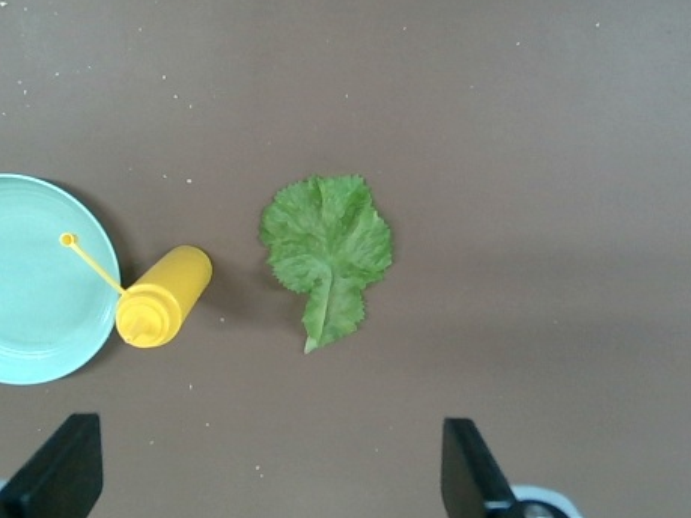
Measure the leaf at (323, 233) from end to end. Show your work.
Actual size: about 14.5 cm
Endpoints: (302, 181), (360, 322)
Apparent size = sqrt((360 - 302)^2 + (322 - 181)^2) = 152 px
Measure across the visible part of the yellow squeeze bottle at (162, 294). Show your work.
Actual size: about 4.3 cm
Endpoints: (139, 280), (189, 312)
Apparent size = sqrt((189 - 139)^2 + (312 - 280)^2) = 59 px
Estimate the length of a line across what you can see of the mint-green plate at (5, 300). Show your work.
Actual size: about 19.7 cm
Endpoints: (11, 175), (11, 383)
Apparent size = 383 - 175 = 208 px
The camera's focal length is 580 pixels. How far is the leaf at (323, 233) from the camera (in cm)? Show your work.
Depth = focal length * actual size / apparent size = 580 * 14.5 / 152 = 55.3 cm
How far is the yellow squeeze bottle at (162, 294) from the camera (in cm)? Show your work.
Depth = focal length * actual size / apparent size = 580 * 4.3 / 59 = 42.3 cm
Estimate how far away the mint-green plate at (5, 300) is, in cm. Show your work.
Depth = focal length * actual size / apparent size = 580 * 19.7 / 208 = 54.9 cm
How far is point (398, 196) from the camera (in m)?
0.543
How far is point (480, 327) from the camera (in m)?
0.561
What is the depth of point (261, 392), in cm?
57.3
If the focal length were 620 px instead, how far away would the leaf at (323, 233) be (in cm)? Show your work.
Depth = focal length * actual size / apparent size = 620 * 14.5 / 152 = 59.1 cm
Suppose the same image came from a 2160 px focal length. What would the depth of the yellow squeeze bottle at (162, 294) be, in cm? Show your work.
Depth = focal length * actual size / apparent size = 2160 * 4.3 / 59 = 157.4 cm
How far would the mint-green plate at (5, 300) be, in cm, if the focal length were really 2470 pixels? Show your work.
Depth = focal length * actual size / apparent size = 2470 * 19.7 / 208 = 233.9 cm
